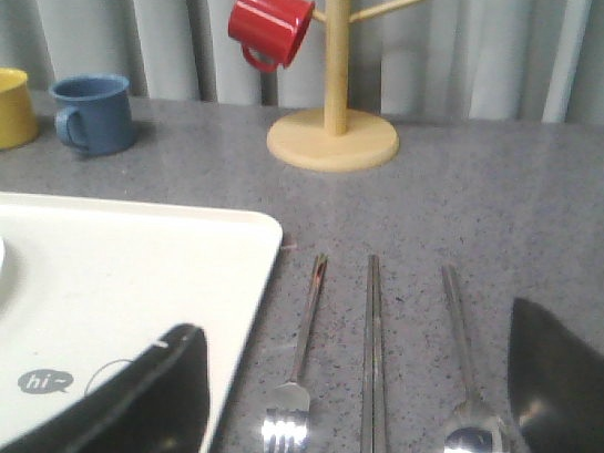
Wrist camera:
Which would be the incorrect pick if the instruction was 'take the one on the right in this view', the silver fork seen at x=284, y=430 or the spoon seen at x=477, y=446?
the silver fork
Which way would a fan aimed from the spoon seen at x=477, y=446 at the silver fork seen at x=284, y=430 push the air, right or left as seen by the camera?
left
